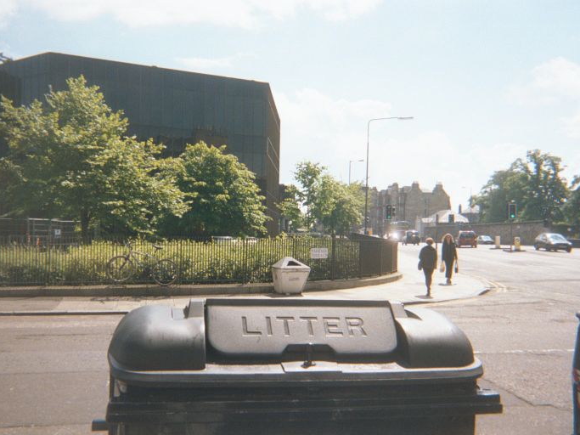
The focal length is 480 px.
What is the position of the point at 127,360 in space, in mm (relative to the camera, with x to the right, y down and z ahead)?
(-751, 662, 2224)

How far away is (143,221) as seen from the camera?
1982 cm

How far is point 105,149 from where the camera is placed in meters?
19.0

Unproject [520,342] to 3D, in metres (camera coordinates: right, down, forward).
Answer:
(3.91, 2.13, 8.28)

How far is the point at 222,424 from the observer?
2136mm

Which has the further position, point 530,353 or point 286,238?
point 286,238

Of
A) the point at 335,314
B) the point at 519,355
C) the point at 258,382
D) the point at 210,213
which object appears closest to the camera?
the point at 258,382

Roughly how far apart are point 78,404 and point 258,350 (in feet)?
10.9

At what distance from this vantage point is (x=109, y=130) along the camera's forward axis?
20.3m

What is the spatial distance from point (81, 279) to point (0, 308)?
3.03 m

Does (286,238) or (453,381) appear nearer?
(453,381)

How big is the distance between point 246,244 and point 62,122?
11262 mm

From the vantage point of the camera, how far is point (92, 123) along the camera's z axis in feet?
66.4

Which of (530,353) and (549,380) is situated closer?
(549,380)

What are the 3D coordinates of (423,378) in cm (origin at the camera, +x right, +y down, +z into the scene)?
(64, 77, 233)

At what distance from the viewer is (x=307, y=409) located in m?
2.19

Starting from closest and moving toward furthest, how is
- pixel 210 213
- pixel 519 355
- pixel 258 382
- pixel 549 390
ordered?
pixel 258 382
pixel 549 390
pixel 519 355
pixel 210 213

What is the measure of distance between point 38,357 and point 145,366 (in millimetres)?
5566

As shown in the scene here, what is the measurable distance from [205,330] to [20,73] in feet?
165

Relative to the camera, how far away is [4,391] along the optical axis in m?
5.20

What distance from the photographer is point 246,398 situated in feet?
7.14

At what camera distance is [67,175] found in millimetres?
18110

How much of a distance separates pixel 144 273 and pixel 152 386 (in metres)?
13.4
